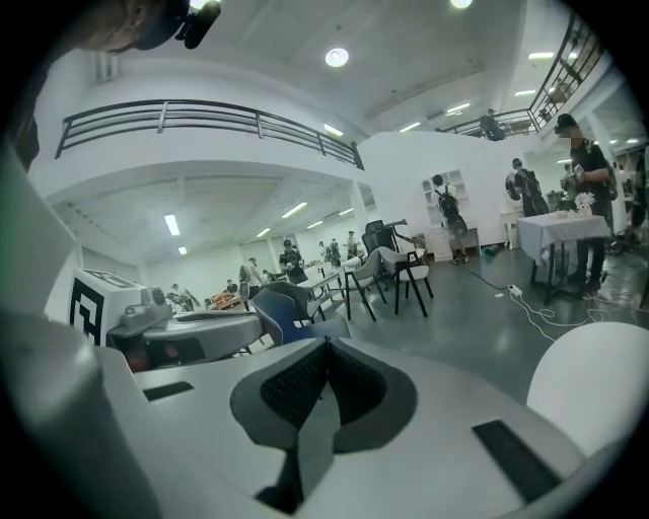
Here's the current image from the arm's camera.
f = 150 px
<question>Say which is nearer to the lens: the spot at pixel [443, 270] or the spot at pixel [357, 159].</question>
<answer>the spot at pixel [443, 270]</answer>
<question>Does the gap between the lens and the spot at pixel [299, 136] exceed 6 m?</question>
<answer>no</answer>
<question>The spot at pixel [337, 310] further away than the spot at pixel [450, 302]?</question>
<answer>yes</answer>
